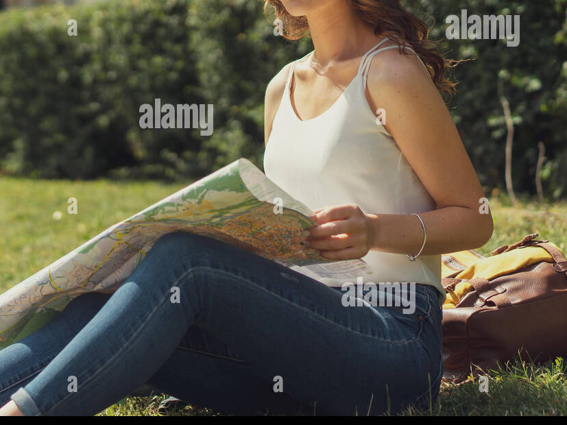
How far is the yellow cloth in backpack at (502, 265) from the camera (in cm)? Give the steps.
Endpoints: (442, 307), (551, 256)
True span ≈ 40.4 cm
Span in the image = √((551 - 442)² + (307 - 256)²) = 120 px
Focal length ≈ 930 px
Distance = focal length · true span / span in the image = 930 · 40.4 / 120 = 313.1 cm
